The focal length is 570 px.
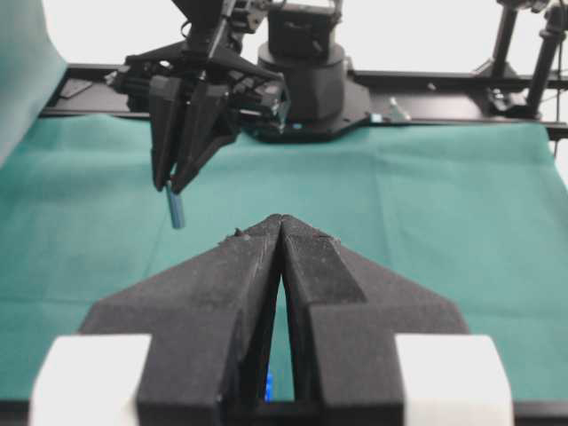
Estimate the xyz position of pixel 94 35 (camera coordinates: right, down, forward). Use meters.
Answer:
(-0.305, -0.297, 0.958)

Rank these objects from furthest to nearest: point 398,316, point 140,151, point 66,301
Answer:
point 140,151 > point 66,301 > point 398,316

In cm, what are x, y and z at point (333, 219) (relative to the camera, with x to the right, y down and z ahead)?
(6.3, 1.1, 60.1)

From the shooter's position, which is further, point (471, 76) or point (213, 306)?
point (471, 76)

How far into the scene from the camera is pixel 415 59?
90.4 centimetres

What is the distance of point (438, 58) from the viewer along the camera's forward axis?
35.74 inches

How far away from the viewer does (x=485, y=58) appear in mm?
906

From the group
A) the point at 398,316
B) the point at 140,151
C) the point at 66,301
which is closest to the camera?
the point at 398,316

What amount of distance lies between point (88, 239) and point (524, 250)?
44.1 centimetres

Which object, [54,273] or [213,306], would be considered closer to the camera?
[213,306]

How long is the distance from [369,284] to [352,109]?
2.302 feet

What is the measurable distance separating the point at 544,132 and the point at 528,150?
0.044 m

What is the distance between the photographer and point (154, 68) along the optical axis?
0.426m

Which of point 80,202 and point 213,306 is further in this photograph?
point 80,202

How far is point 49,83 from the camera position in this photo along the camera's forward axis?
78.0 centimetres

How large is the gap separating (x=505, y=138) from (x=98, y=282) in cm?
51.6

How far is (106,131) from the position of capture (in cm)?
72.3

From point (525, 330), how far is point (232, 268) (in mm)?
477

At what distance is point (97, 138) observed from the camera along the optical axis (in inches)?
28.11

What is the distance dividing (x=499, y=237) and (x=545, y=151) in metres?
0.186

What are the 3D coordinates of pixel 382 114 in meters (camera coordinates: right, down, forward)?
(0.149, -0.131, 0.779)

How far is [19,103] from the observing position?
71.2 cm

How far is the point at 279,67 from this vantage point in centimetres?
69.2
